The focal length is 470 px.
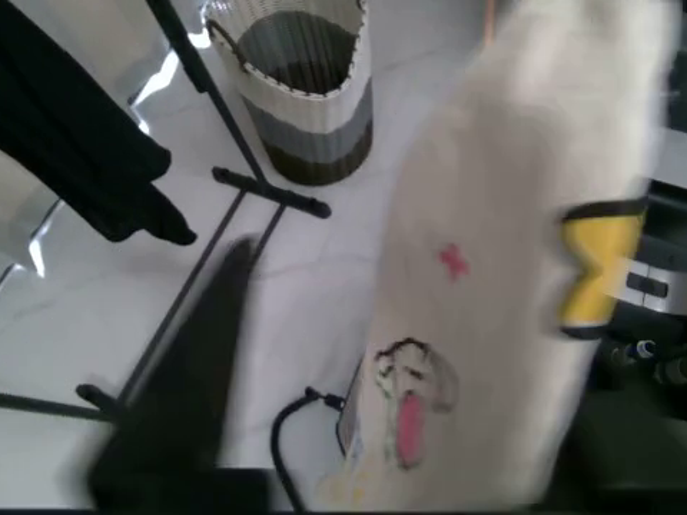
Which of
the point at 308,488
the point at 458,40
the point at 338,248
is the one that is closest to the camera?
the point at 308,488

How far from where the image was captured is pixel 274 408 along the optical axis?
1.13m

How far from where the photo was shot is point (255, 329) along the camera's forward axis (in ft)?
3.98

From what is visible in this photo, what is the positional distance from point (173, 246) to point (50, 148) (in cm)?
71.3

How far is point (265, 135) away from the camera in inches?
48.76

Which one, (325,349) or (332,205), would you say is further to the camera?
(332,205)

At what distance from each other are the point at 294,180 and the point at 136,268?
1.765 feet

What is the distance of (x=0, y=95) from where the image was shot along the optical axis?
0.58 meters

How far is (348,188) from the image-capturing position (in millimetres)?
1363

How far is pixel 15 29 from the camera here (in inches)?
21.10

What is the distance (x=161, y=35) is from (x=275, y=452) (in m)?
1.48

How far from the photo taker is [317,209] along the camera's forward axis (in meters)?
1.33

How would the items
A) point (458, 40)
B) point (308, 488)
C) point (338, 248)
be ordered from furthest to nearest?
1. point (458, 40)
2. point (338, 248)
3. point (308, 488)

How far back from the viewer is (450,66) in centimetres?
151.1

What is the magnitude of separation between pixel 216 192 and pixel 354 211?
44.5 cm

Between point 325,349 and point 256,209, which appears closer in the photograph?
point 325,349

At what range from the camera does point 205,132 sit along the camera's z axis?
5.116ft

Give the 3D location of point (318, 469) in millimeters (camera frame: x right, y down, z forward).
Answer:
(-57, 487, 1052)

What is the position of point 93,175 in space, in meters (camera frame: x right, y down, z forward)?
(-0.413, -0.136, 0.747)

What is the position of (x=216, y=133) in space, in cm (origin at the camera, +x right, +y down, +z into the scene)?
(-42.7, -41.7, 154.6)

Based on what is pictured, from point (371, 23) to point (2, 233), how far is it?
1368mm

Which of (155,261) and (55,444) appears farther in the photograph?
(155,261)

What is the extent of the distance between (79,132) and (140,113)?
1.07m
